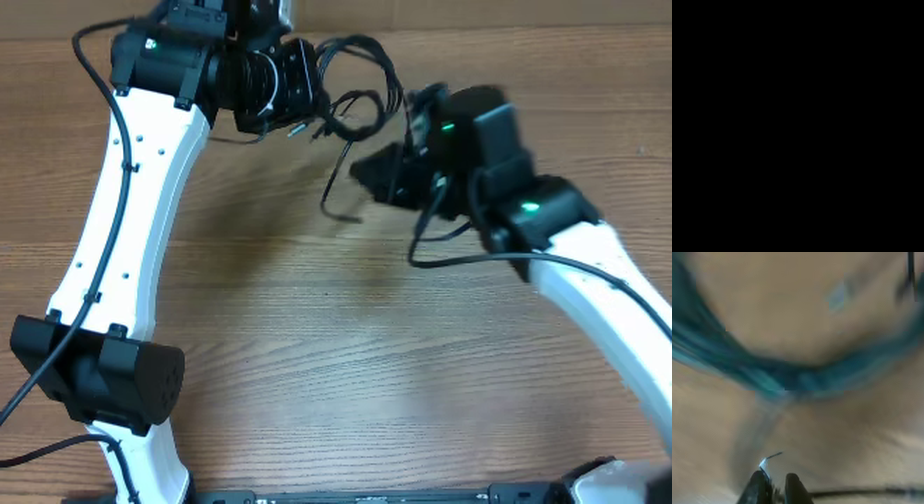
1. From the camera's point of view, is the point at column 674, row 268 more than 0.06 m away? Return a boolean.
True
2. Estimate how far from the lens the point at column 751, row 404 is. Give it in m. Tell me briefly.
0.529 m from the camera.
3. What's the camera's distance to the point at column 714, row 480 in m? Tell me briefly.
Close to 0.567 m.
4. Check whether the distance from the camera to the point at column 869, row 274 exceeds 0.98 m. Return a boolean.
False
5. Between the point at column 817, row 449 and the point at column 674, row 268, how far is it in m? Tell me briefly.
Best guess: 0.341 m.
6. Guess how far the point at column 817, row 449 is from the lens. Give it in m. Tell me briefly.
It's roughly 0.408 m from the lens.
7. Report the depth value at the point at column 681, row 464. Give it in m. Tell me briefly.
The depth is 0.673 m.
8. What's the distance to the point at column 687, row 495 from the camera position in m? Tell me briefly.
It's about 0.630 m away.
